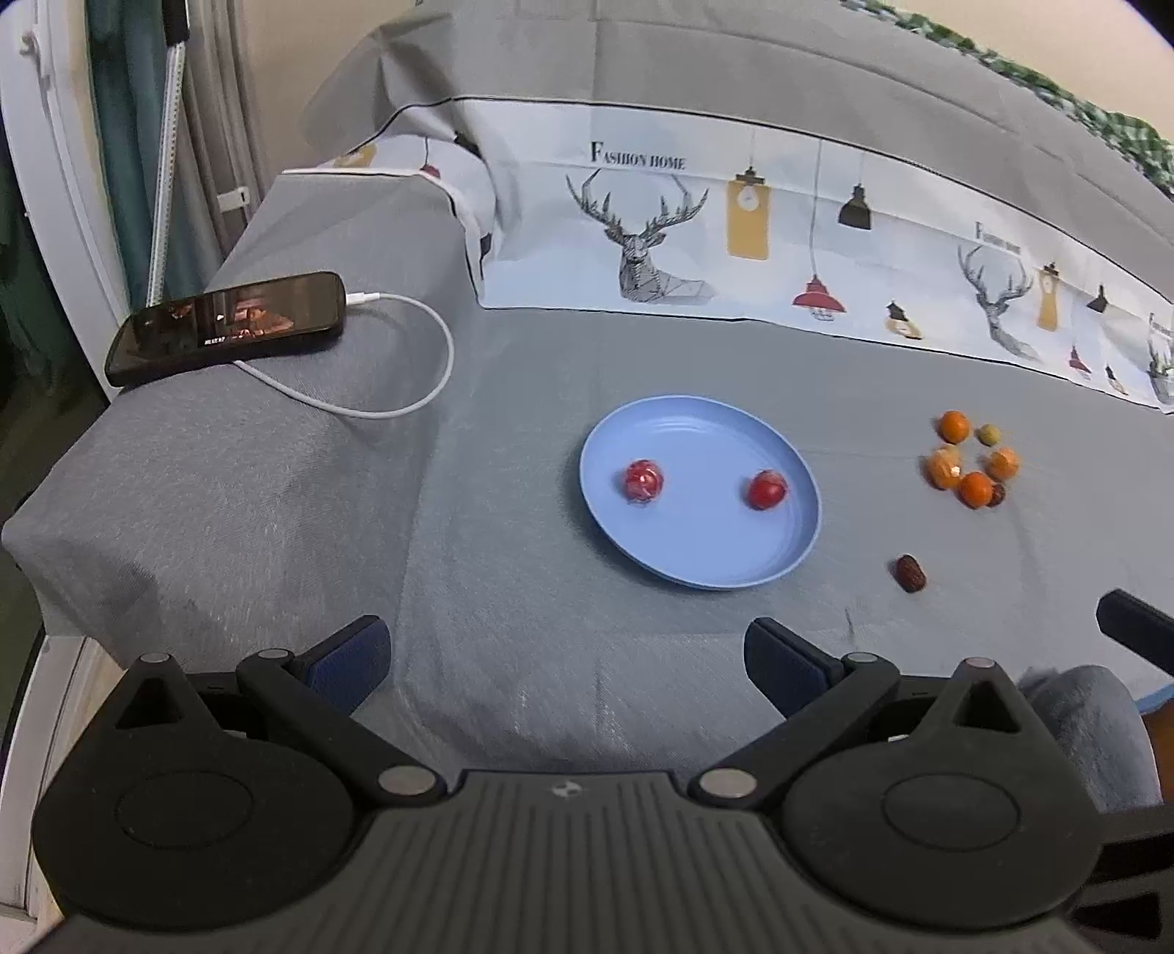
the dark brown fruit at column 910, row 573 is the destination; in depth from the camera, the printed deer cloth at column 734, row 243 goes closer
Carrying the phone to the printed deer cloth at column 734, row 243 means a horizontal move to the right in the frame.
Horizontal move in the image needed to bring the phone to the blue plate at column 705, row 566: right.
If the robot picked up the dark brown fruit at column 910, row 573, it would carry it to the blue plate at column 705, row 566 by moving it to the left in the frame.
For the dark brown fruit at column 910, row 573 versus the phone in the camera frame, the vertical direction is down.
